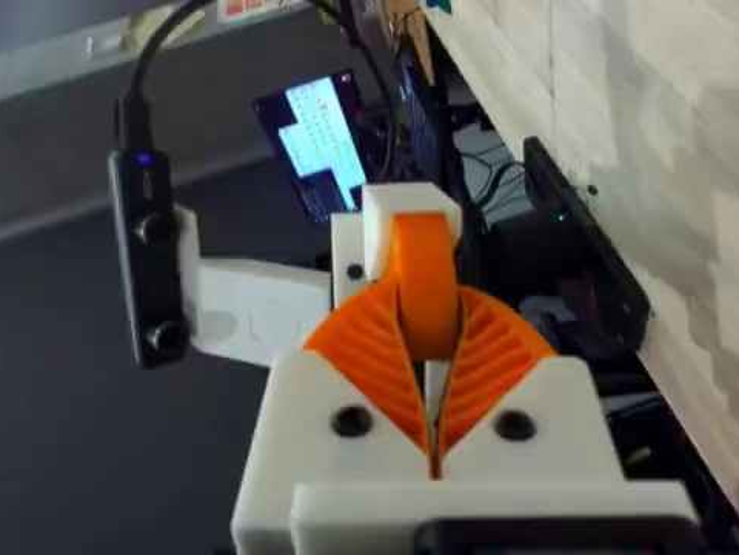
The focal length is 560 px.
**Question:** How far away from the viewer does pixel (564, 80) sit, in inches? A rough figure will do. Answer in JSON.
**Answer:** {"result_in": 15}

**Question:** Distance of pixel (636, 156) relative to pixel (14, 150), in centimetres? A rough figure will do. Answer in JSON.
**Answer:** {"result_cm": 406}

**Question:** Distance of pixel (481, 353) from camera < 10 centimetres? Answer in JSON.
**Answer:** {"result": false}

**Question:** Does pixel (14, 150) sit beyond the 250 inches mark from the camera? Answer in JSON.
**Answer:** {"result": false}

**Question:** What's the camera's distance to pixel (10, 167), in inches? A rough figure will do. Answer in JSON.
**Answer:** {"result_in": 145}

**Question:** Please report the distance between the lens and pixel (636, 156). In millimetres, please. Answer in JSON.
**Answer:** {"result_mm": 314}

